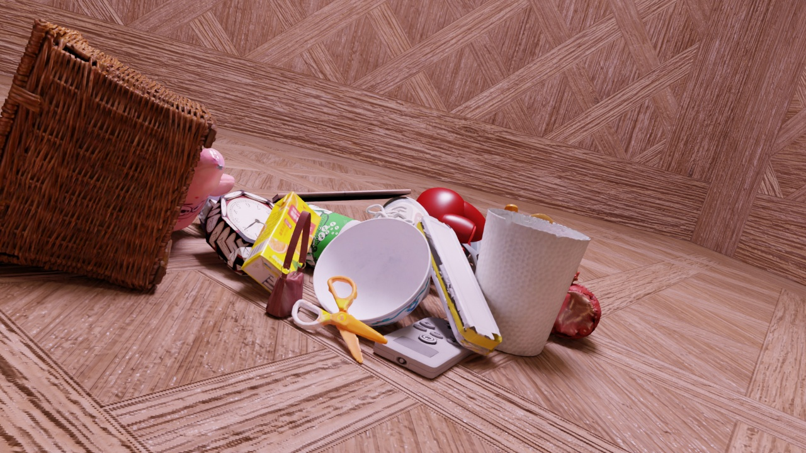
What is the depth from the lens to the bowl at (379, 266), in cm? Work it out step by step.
Edges: (313, 272), (431, 272)
Physical size across the line of sight ≈ 14.2 cm
Size in the image = 431 − 313 = 118 px
Focal length ≈ 580 px
Distance = focal length × physical size / size in the image = 580 × 14.2 / 118 = 69.8 cm
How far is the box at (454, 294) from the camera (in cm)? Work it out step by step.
Edges: (427, 216), (485, 355)
Physical size across the line of sight ≈ 18.8 cm
Size in the image = √((485 − 427)² + (355 − 216)²) = 151 px
Distance = focal length × physical size / size in the image = 580 × 18.8 / 151 = 72.2 cm
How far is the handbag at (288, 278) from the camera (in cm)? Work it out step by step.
Edges: (310, 212), (272, 316)
Physical size across the line of sight ≈ 12.5 cm
Size in the image = √((310 − 272)² + (316 − 212)²) = 111 px
Distance = focal length × physical size / size in the image = 580 × 12.5 / 111 = 65.3 cm
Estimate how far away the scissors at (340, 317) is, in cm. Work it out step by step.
Edges: (333, 276), (381, 343)
Physical size across the line of sight ≈ 8.9 cm
Size in the image = √((381 − 333)² + (343 − 276)²) = 82 px
Distance = focal length × physical size / size in the image = 580 × 8.9 / 82 = 63.0 cm
